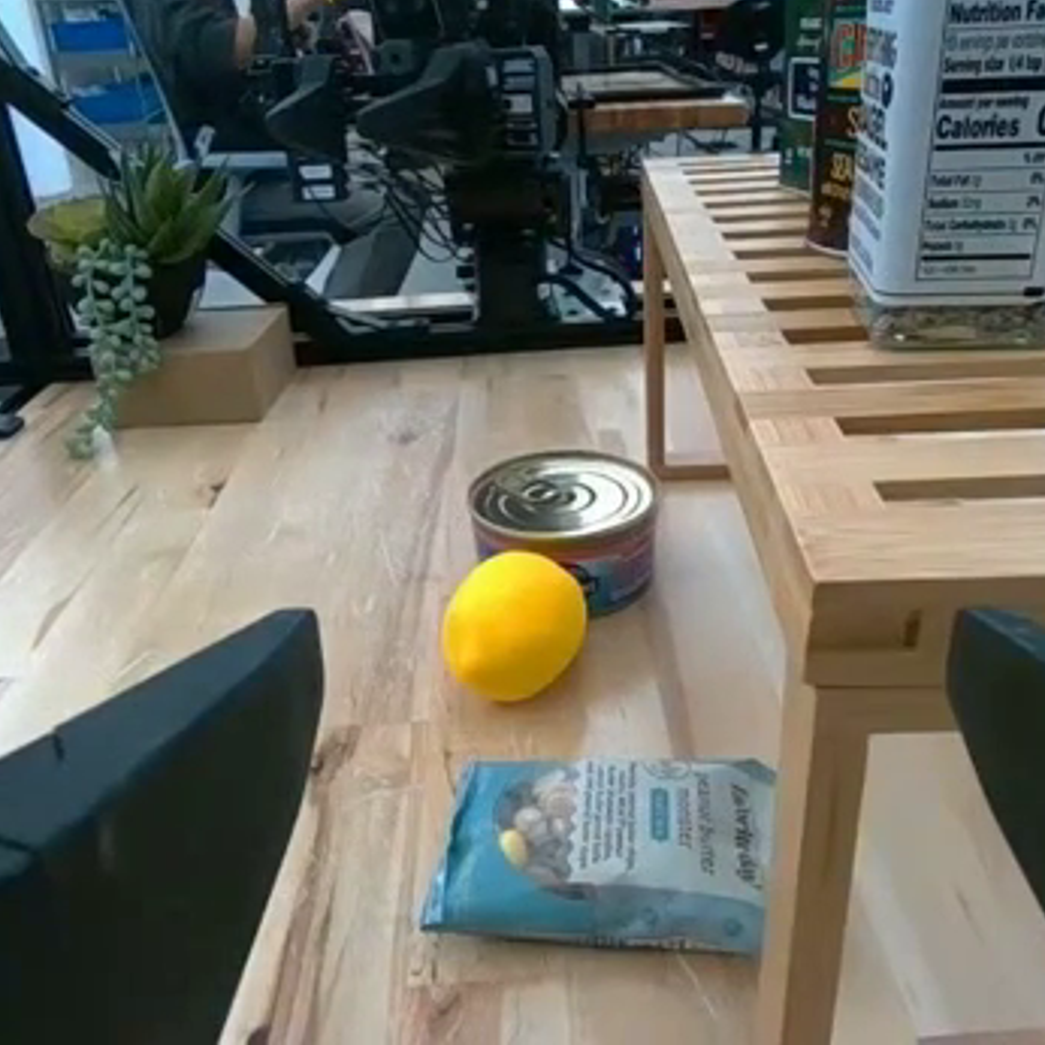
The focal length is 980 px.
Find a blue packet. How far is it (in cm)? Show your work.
Location: (608, 853)
Edge pixels: (593, 942), (601, 761)
Apparent size = sqrt((601 - 593)**2 + (942 - 761)**2) = 181 px
Actual size ~ 5.6 cm
Depth = focal length * actual size / apparent size = 980 * 5.6 / 181 = 30.3 cm
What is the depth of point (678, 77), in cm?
257.6
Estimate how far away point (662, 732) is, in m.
0.356
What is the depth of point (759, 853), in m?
0.279
